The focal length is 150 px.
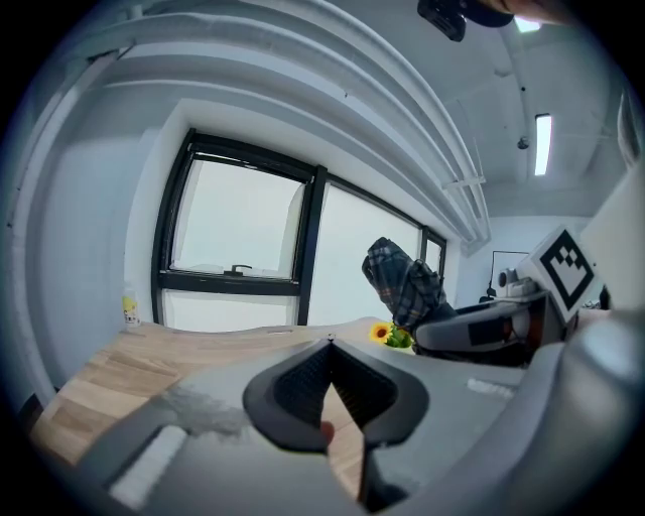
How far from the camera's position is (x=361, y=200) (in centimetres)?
127.7

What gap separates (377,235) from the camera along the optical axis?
1.391m

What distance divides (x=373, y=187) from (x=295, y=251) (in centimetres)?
82.6

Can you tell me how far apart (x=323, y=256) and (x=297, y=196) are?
46.8cm

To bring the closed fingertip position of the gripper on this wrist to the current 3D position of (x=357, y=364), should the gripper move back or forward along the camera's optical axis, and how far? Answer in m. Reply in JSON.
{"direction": "back", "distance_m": 0.035}

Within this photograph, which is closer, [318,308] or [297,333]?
[297,333]

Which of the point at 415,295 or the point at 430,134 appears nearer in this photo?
the point at 415,295

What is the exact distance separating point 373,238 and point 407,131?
89.1 cm

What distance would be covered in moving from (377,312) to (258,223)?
1.331 meters

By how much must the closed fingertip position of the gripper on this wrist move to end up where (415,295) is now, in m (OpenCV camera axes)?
(0.081, -0.018, 0.025)

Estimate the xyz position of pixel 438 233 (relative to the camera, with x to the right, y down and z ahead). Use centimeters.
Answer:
(165.9, -38.7, 190.3)

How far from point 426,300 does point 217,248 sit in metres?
1.008

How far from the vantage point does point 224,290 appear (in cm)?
77.5

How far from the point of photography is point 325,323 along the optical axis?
44.80 inches

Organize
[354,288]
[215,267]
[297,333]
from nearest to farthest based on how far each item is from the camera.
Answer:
[297,333] < [215,267] < [354,288]

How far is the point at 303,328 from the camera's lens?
733 millimetres

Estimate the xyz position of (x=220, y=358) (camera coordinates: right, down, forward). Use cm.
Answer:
(-33.7, 31.8, 38.1)

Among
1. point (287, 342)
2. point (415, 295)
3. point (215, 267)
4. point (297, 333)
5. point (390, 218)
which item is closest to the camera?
point (415, 295)

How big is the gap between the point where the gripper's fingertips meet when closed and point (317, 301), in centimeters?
102.5

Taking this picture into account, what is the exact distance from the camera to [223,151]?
0.698 meters

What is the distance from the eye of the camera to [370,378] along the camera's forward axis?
0.207 ft

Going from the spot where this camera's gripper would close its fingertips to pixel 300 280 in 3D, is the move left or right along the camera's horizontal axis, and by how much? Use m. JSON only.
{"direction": "left", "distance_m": 0.166}

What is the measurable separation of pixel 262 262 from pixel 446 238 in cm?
260.1

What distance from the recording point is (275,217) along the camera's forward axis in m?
0.956

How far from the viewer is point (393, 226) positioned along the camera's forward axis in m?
1.517

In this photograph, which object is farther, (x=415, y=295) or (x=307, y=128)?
(x=307, y=128)

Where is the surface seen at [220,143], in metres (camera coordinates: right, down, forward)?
(-0.639, -0.709, 0.682)
